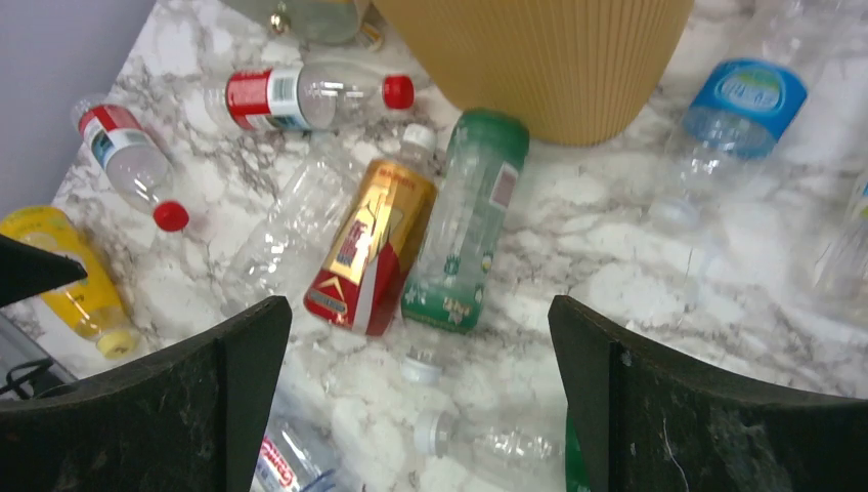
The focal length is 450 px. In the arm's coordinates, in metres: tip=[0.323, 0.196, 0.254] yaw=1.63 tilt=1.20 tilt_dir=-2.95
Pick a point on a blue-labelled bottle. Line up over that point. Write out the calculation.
Blue-labelled bottle: pixel (751, 96)
Spot straight below the gripper: (523, 351)
Gap right in the picture ≈ 0.171 m
Gap up in the picture ≈ 0.151 m
Picture right, in the arm's axes = (cos(yaw), sin(yaw)) = (cos(1.63), sin(1.63)) = (-0.059, 0.998)
Picture up, in the arm's axes = (-sin(yaw), cos(yaw)) = (-0.998, -0.059)
Move = gap right × picture right + gap up × picture up = 0.171 × (-0.059, 0.998) + 0.151 × (-0.998, -0.059) = (-0.161, 0.162) m
Goal = tip + move = (0.323, 0.196) + (-0.161, 0.162) = (0.162, 0.358) m
Length of the move = √((-0.161)² + 0.162²) = 0.228 m
Lined up before the move (within 0.02 m)? 0.228 ≥ 0.02, so no
